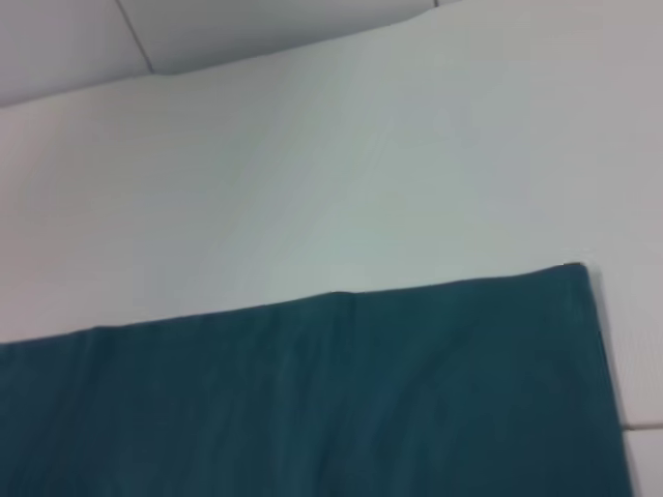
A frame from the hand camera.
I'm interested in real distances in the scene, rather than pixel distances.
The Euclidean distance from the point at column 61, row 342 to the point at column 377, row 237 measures 10.0 inches.
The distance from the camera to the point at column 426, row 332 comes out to 15.4 inches.
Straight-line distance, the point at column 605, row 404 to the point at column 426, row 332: 4.3 inches.
